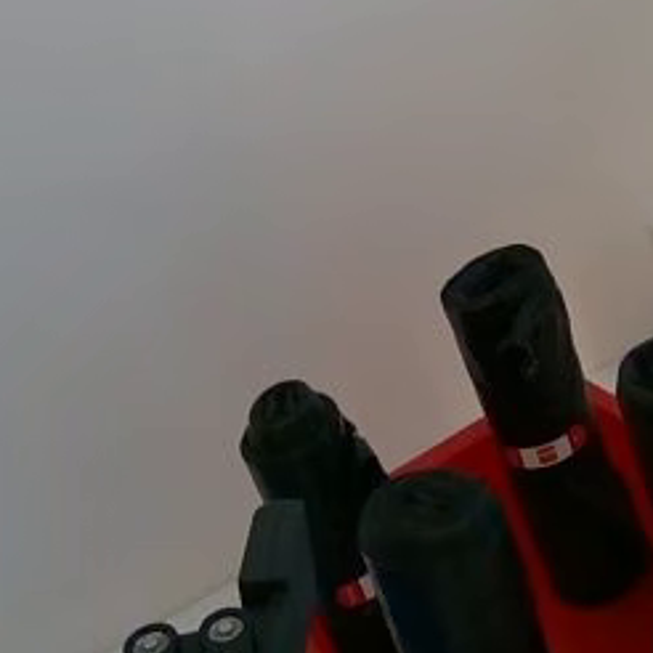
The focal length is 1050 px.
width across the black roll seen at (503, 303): 1.5 inches
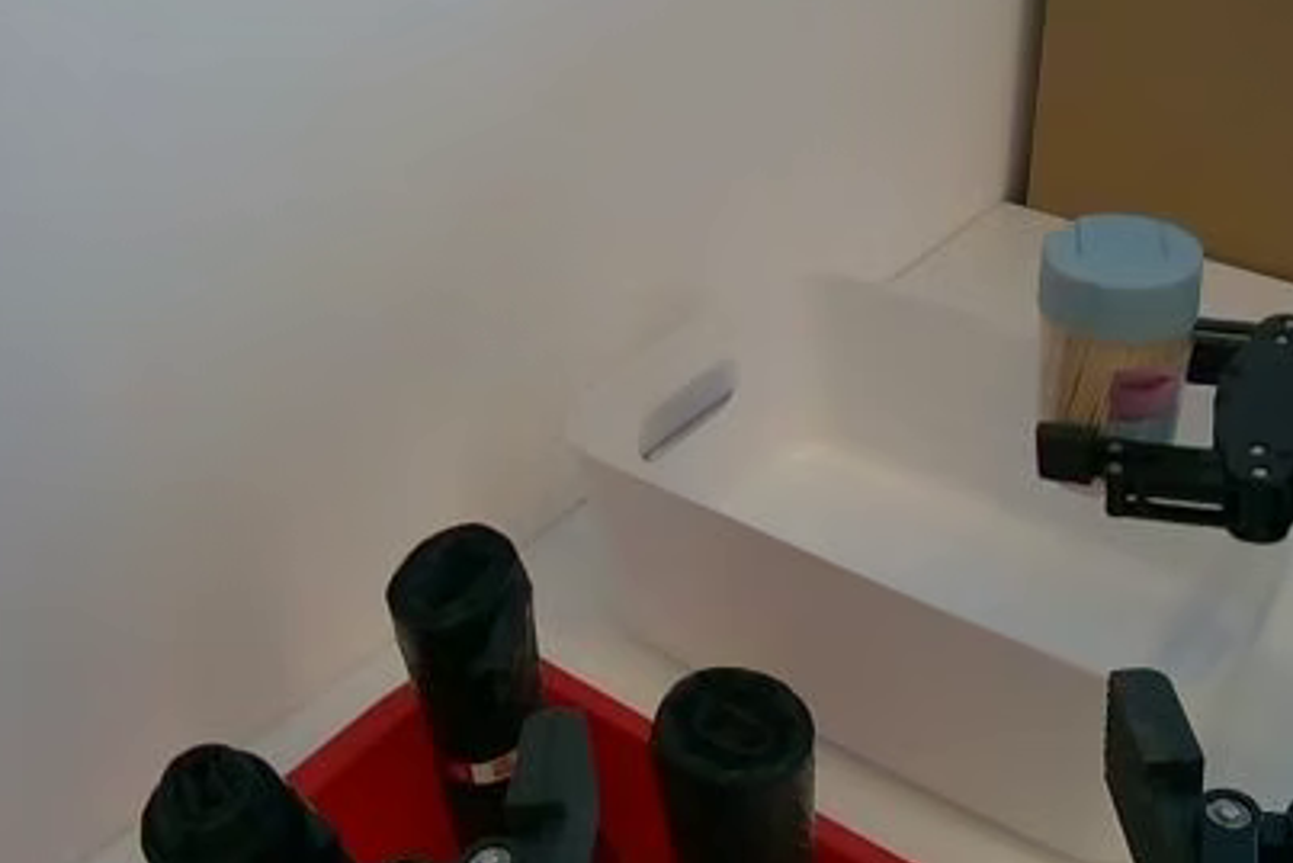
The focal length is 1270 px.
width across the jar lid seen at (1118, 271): 1.9 inches
